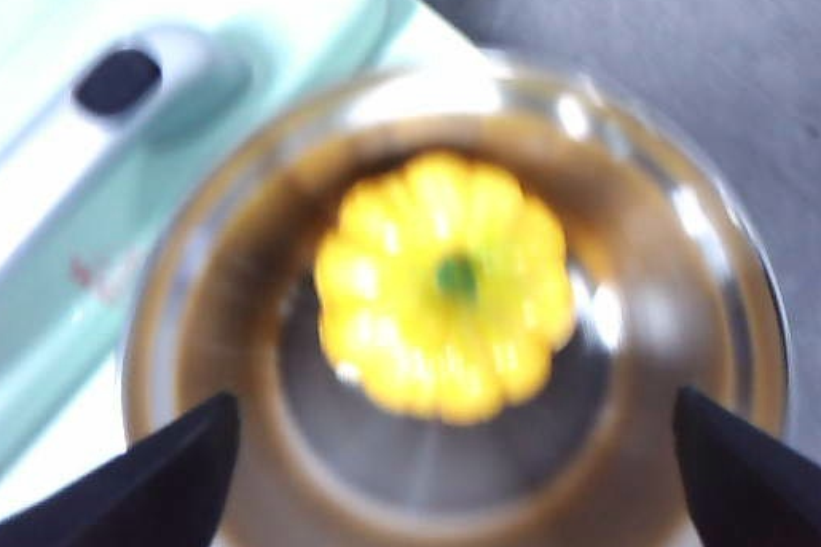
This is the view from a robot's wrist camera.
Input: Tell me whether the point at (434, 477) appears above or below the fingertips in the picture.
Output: below
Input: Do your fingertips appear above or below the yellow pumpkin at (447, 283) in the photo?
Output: below
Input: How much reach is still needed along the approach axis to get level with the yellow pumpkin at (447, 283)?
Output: 7.8 centimeters
